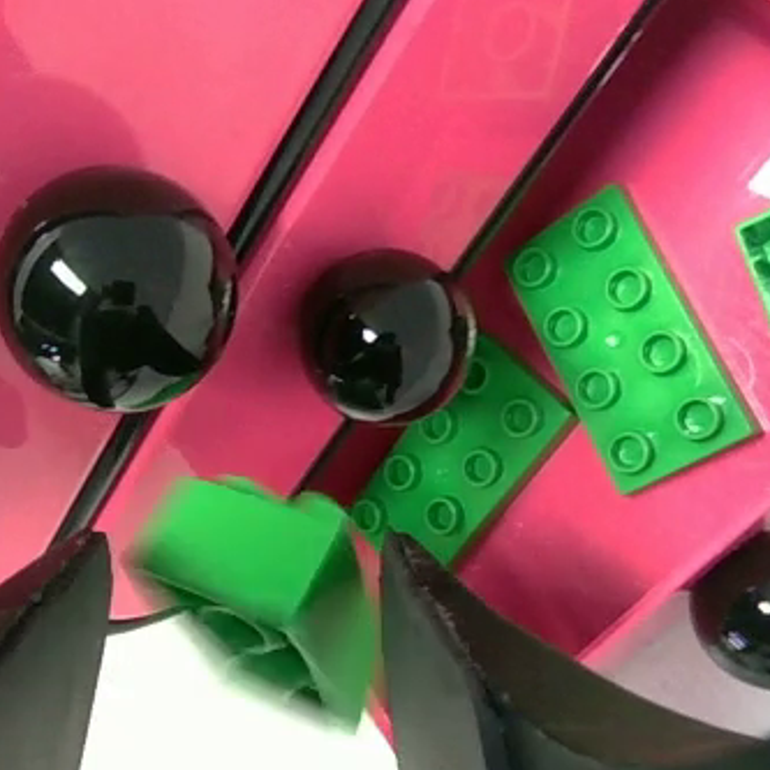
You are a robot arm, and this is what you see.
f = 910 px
If the green brick at (454, 468) is dragged toward the green lego at (660, 405), which side of the green brick at (454, 468) leads, right or left?
Answer:
right
With x increasing toward the image's left edge, which of the green lego at (660, 405) or the green brick at (454, 468) has the smaller x?
Answer:
the green lego
